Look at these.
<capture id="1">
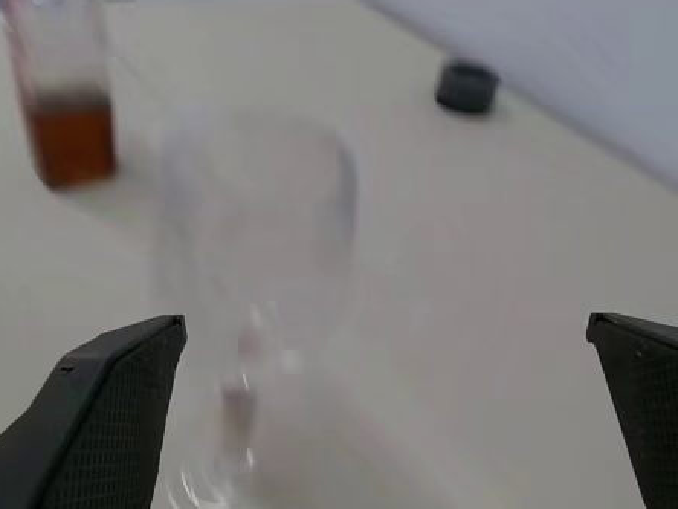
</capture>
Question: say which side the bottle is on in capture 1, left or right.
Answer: left

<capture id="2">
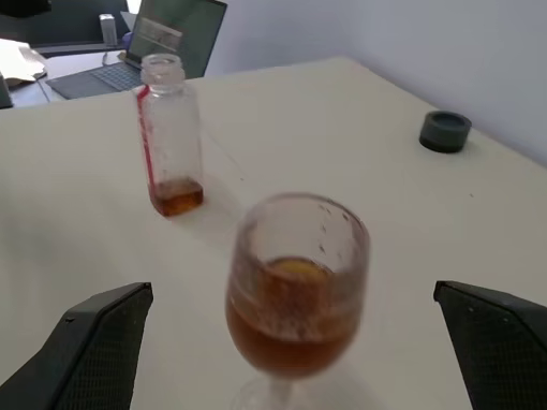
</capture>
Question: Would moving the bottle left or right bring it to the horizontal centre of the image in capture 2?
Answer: right

